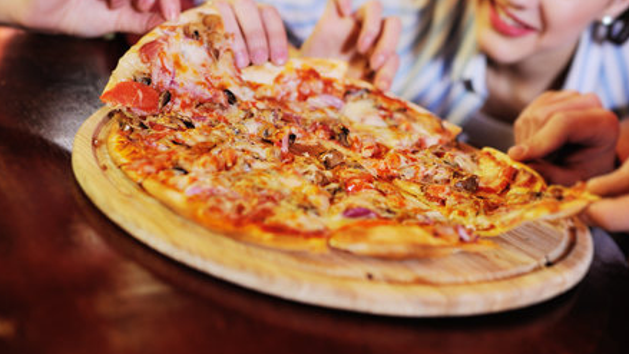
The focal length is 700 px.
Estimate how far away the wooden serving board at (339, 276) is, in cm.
36.6
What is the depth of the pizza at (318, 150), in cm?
48.5
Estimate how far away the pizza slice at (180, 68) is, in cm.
53.3
